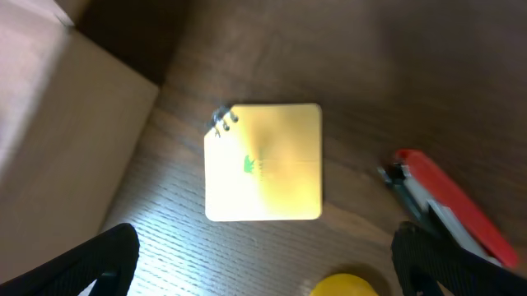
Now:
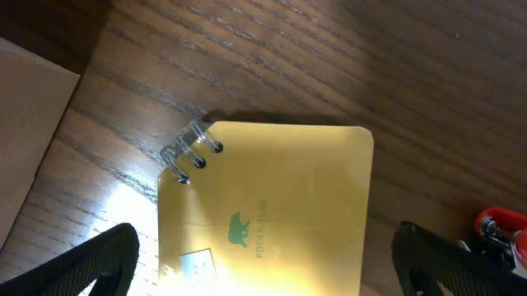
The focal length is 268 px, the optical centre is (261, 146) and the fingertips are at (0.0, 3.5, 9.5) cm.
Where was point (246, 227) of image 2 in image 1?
[253, 163]
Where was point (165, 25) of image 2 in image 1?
[204, 58]
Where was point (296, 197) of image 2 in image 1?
[279, 145]
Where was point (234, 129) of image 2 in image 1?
[244, 108]
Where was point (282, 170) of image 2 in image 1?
[271, 129]
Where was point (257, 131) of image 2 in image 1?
[256, 108]
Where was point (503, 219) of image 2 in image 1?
[403, 153]
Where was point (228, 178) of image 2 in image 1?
[242, 134]
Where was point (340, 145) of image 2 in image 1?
[302, 114]
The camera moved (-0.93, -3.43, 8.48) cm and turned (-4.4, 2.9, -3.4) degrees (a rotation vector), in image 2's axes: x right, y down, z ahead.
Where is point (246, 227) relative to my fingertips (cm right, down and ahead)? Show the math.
Match in image 1: (253, 163)
Lens distortion: small
Corrected for the turn = (253, 163) rotated by (4.4, -2.9, 3.4) degrees = (239, 142)
Disparity in y = 142 - 227 = -85 px
Pixels from centre = 142 - 146 = -4 px
Depth = (focal length * move down - pixels from centre * move ahead) / disparity = (268 * (-3.43) - (-4) * 8.48) / (-85) = (-919.24 - (-33.92)) / (-85) = -885.32 / (-85) = 10.4 cm
Right of the camera = (x - centre x) * depth / focal length = (246 - 261) * 10.4 / 268 = -0.6 cm
Down from the camera = (y - centre y) * depth / focal length = (227 - 146) * 10.4 / 268 = 3.1 cm
Offset = (right, down, depth) - fingertips = (-0.6, 3.1, 10.4) - (0.0, 3.5, 9.5) = (-0.6, -0.4, 0.9) cm
Between the fingers? maybe
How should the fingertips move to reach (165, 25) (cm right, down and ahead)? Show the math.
Match in image 1: (204, 58)
Lens distortion: small
Corrected for the turn = (204, 58) rotated by (4.4, -2.9, 3.4) degrees = (194, 30)
Disparity in x = 194 - 165 = 29 px
Pixels from centre = 194 - 261 = -67 px
Depth = (focal length * move right - pixels from centre * move ahead) / disparity = (268 * (-0.93) - (-67) * 8.48) / 29 = (-249.24 - (-568.16)) / 29 = 318.92 / 29 = 11.0 cm
Right of the camera = (x - centre x) * depth / focal length = (165 - 261) * 11.0 / 268 = -3.9 cm
Down from the camera = (y - centre y) * depth / focal length = (25 - 146) * 11.0 / 268 = -5.0 cm
Offset = (right, down, depth) - fingertips = (-3.9, -5.0, 11.0) - (0.0, 3.5, 9.5) = (-3.9, -8.5, 1.5) cm
Between the fingers? no
